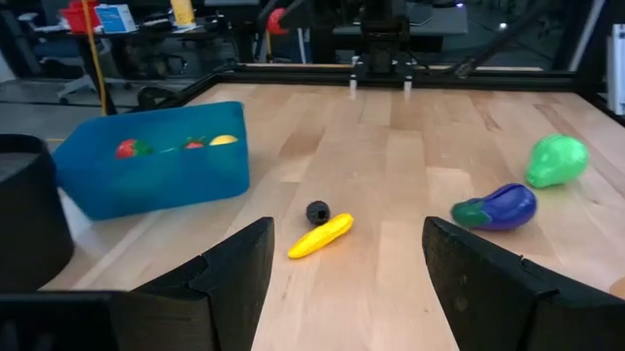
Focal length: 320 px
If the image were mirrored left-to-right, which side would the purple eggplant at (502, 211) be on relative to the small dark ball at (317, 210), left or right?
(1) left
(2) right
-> 1
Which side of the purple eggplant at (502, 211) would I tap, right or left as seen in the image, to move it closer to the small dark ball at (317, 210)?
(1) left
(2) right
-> 2
